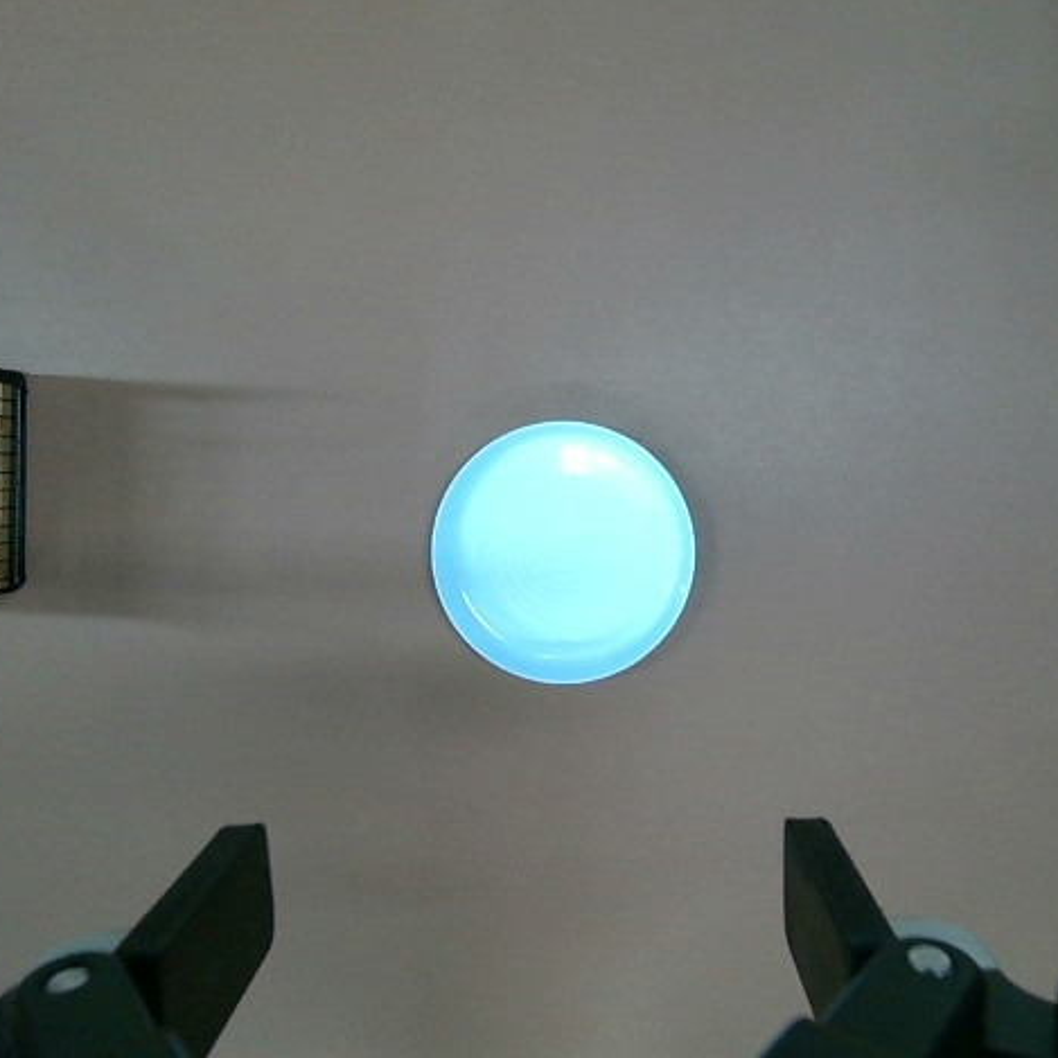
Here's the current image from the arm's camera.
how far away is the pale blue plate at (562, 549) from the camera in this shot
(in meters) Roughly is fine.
approx. 0.63 m
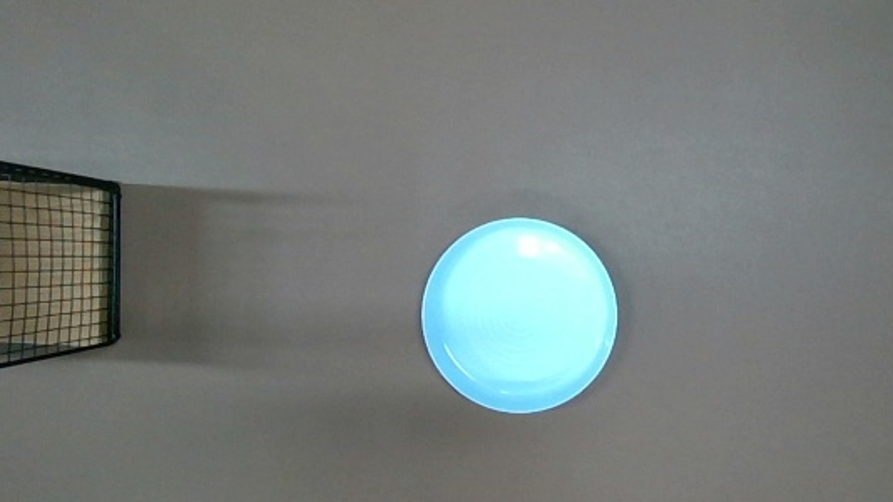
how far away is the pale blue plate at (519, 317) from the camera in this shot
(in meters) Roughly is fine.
approx. 0.63 m
